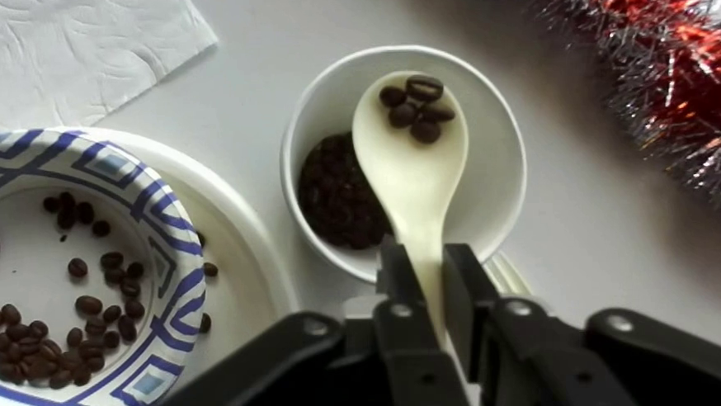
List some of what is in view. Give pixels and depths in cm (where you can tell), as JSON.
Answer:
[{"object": "pale cream spoon", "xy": [409, 167], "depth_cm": 18.7}, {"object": "white paper plate", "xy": [255, 258], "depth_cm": 30.6}, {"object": "dark beans", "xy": [35, 353], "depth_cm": 28.8}, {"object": "white-walled cup", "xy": [489, 185]}]

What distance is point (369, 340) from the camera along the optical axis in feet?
0.412

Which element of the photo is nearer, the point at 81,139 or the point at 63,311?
the point at 81,139

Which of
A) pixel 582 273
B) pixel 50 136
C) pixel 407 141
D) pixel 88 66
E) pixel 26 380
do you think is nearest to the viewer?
pixel 407 141

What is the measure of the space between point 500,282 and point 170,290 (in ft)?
0.574

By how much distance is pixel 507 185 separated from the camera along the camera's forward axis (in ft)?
0.724

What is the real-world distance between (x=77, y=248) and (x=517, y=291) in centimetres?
23.3

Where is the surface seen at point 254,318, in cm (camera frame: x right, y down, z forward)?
(-5.4, 5.9, 30.5)

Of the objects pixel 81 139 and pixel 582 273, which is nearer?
pixel 81 139

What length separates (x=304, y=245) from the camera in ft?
1.056

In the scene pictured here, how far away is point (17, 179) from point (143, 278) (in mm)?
76

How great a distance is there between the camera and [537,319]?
127mm

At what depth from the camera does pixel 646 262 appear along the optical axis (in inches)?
14.26

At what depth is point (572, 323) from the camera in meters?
0.350

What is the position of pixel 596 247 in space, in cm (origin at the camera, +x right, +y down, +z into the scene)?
(13.4, 2.6, 35.7)

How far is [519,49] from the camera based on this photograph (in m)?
0.357

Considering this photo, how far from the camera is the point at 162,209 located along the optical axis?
0.273 m

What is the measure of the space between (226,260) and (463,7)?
0.640ft
